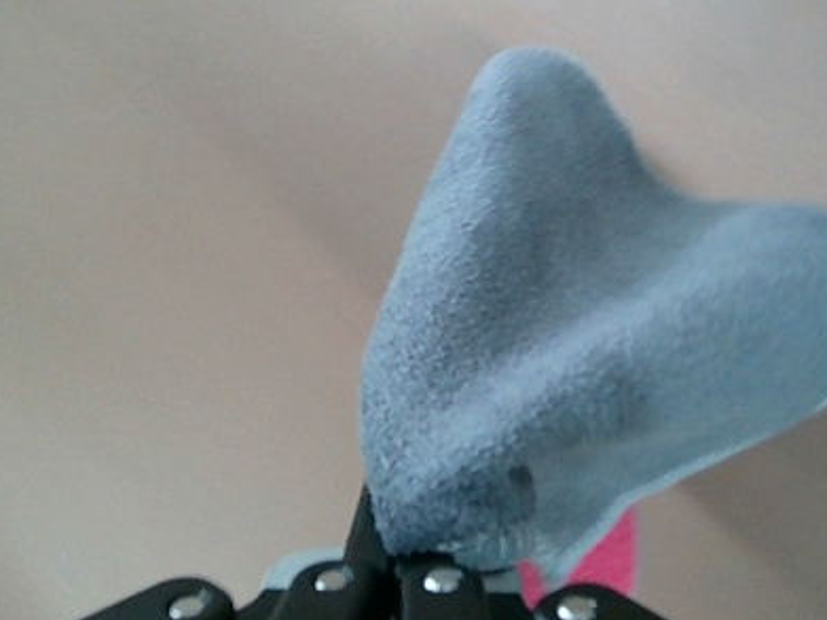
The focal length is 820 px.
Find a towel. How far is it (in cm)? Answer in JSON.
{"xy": [595, 333], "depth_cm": 16.2}
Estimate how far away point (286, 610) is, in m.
0.11
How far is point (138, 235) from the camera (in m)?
0.53
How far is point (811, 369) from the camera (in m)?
0.17
